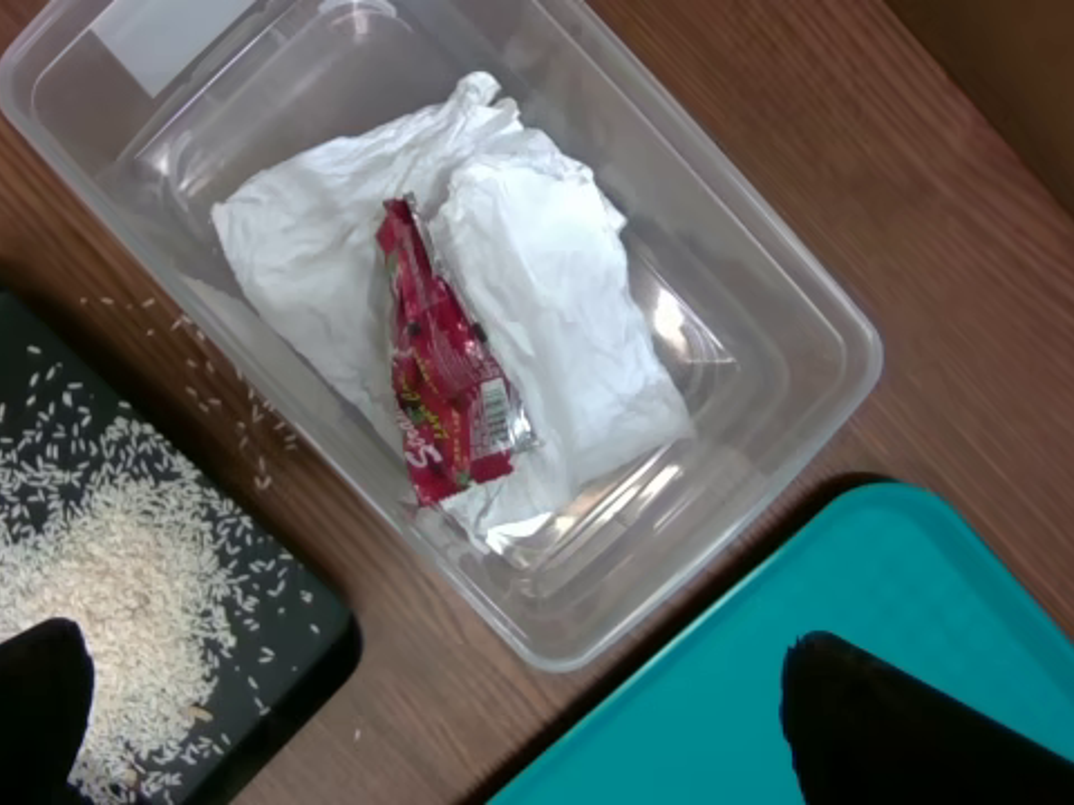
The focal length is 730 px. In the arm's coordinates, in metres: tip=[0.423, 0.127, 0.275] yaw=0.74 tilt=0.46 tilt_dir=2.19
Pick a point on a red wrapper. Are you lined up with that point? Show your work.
Red wrapper: pixel (462, 412)
Where the gripper would land: (409, 483)
Gap right in the image ≈ 0.023 m
Gap up in the image ≈ 0.030 m
Image right, in the arm's axes = (cos(yaw), sin(yaw)) = (cos(0.74), sin(0.74)) = (0.738, 0.674)
Image up, in the arm's axes = (-sin(yaw), cos(yaw)) = (-0.674, 0.738)
Move = gap right · image right + gap up · image up = 0.023 · (0.738, 0.674) + 0.030 · (-0.674, 0.738) = (-0.003, 0.038) m
New position = tip + move = (0.423, 0.127) + (-0.003, 0.038) = (0.420, 0.165) m
Distance to move = √((-0.003)² + 0.038²) = 0.038 m
Lined up (within 0.02 m)? 0.038 ≥ 0.02, so no
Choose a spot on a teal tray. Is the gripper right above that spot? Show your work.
Teal tray: pixel (889, 578)
Where the gripper would land: (409, 483)
Gap right in the image ≈ 0.255 m
Gap up in the image ≈ -0.057 m
Image right, in the arm's axes = (cos(yaw), sin(yaw)) = (cos(0.74), sin(0.74)) = (0.738, 0.674)
Image up, in the arm's axes = (-sin(yaw), cos(yaw)) = (-0.674, 0.738)
Move = gap right · image right + gap up · image up = 0.255 · (0.738, 0.674) + (-0.057) · (-0.674, 0.738) = (0.227, 0.130) m
New position = tip + move = (0.423, 0.127) + (0.227, 0.130) = (0.650, 0.257) m
Distance to move = √(0.227² + 0.130²) = 0.262 m
Lined up (within 0.02 m)? 0.262 ≥ 0.02, so no
